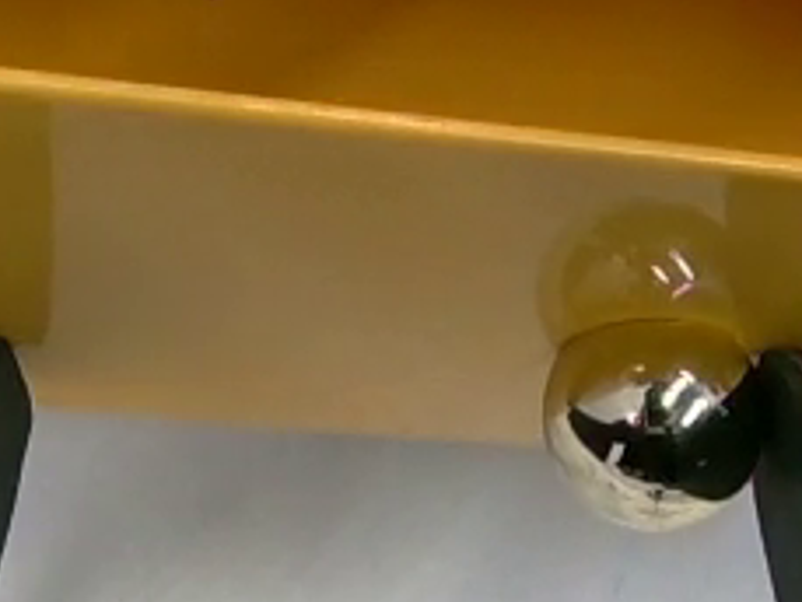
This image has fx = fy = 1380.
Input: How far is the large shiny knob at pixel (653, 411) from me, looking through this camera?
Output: Approx. 5.2 inches.
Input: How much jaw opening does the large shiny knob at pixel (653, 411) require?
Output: Approx. 0.8 inches.
